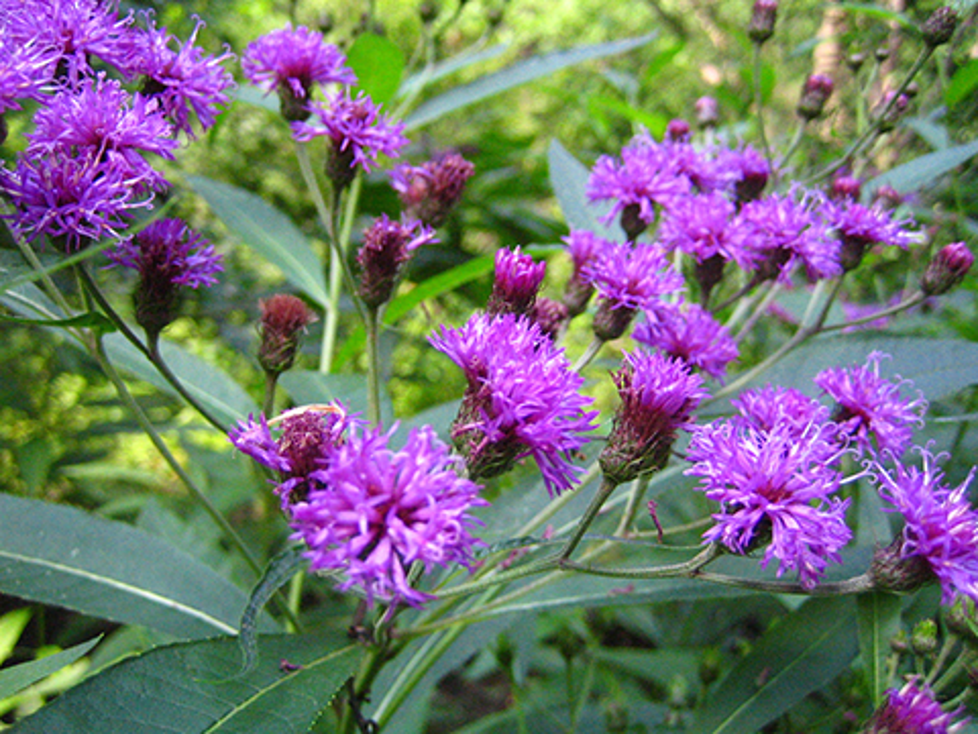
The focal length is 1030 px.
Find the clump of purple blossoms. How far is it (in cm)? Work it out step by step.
Position in the image: (388, 512)
Endpoints: (294, 537), (477, 486)
Apparent span = √((477 - 294)² + (537 - 486)²) = 190 px
Physical span ≈ 2.2 cm
Distance = focal length × physical span / apparent span = 1030 × 2.2 / 190 = 11.9 cm
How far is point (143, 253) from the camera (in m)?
0.161
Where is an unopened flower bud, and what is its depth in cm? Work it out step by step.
Position in the image: (388, 257)
Endpoints: (363, 300), (408, 221)
Apparent span = √((408 - 363)² + (300 - 221)²) = 91 px
Physical span ≈ 1.5 cm
Distance = focal length × physical span / apparent span = 1030 × 1.5 / 91 = 17.0 cm
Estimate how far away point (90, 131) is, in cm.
14.8
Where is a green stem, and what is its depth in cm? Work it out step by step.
Position in the image: (589, 516)
Endpoints: (561, 559), (610, 480)
Apparent span = √((610 - 561)² + (559 - 480)²) = 93 px
Physical span ≈ 1.3 cm
Distance = focal length × physical span / apparent span = 1030 × 1.3 / 93 = 14.4 cm
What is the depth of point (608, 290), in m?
0.174
